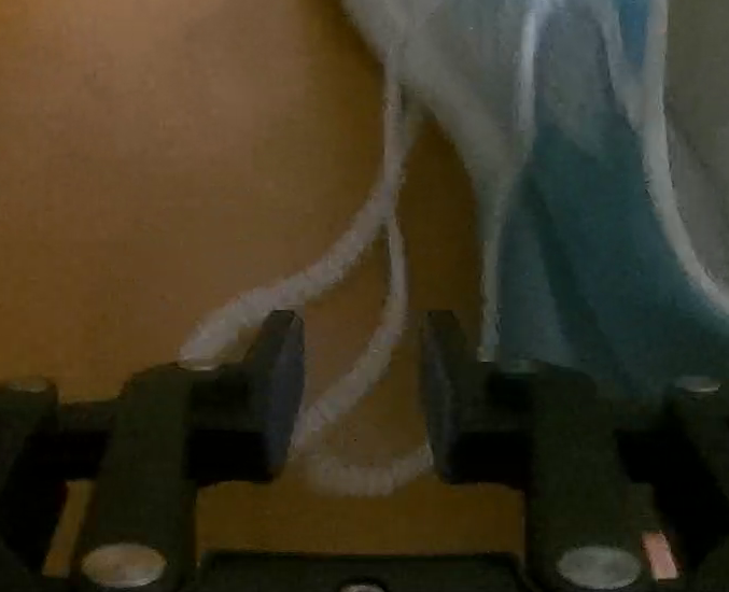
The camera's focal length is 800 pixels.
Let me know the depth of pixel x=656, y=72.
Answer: 159 mm
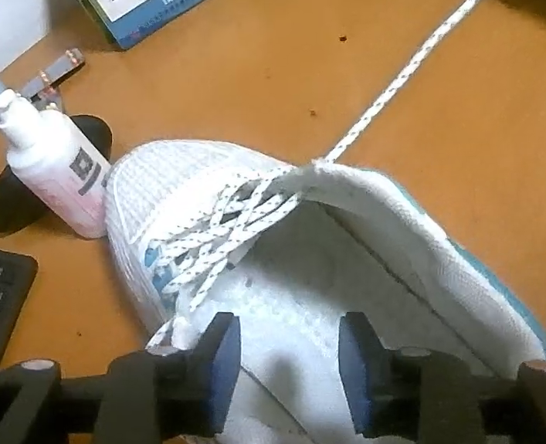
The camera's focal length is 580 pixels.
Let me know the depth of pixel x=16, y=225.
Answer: 384 mm
